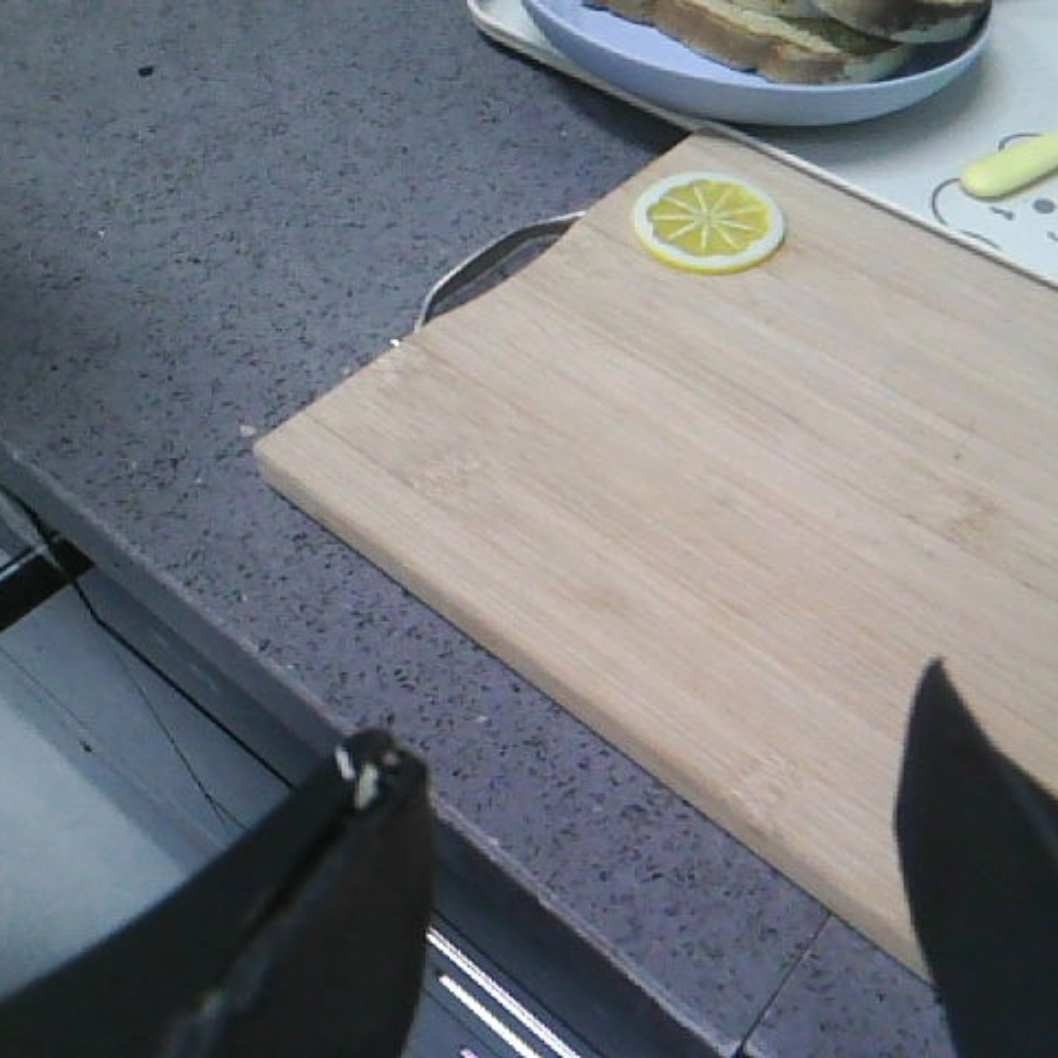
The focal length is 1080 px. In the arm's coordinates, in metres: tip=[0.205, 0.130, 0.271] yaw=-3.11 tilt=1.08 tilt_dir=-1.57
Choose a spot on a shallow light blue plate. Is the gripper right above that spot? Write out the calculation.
Shallow light blue plate: at (633, 56)
Where the gripper would land: below the image
Offset right in the image ≈ 0.003 m
Offset up in the image ≈ 0.375 m
Image right, in the arm's axes = (cos(yaw), sin(yaw)) = (cos(-3.11), sin(-3.11)) = (-1.000, -0.032)
Image up, in the arm's axes = (-sin(yaw), cos(yaw)) = (0.032, -1.000)
Move = offset right × image right + offset up × image up = 0.003 × (-1.000, -0.032) + 0.375 × (0.032, -1.000) = (0.009, -0.375) m
Goal = tip + move = (0.205, 0.130) + (0.009, -0.375) = (0.214, -0.245) m
Length of the move = √(0.009² + (-0.375)²) = 0.375 m
Lined up (within 0.02 m)? 0.375 ≥ 0.02, so no
